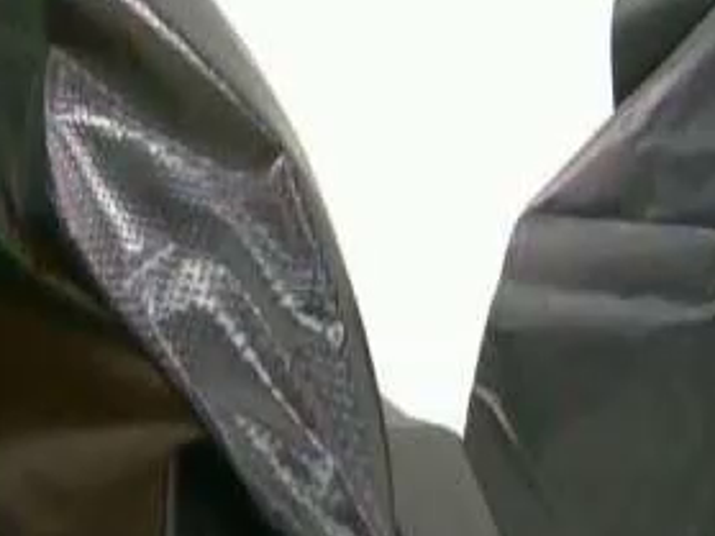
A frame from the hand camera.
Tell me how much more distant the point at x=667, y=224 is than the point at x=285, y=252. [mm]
215 mm more distance.

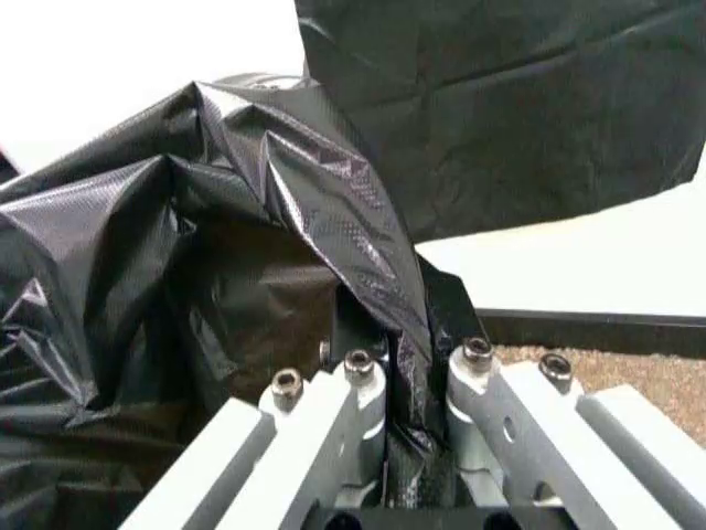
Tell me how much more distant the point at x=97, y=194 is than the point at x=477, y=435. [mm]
35 mm more distance.

